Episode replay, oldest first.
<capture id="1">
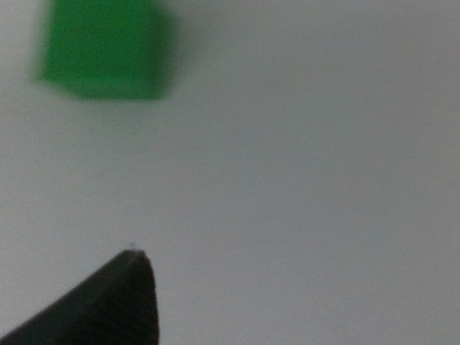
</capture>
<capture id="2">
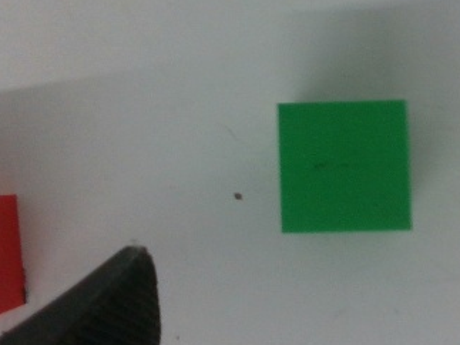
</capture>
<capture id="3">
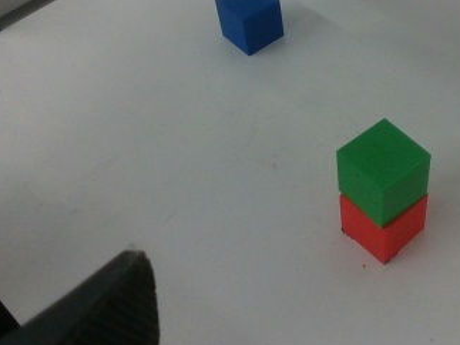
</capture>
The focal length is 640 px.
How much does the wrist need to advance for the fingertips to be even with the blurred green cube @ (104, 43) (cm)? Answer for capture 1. 21.3 centimetres.
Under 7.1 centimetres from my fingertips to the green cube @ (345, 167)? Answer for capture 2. No.
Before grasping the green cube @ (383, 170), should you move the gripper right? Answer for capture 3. Yes.
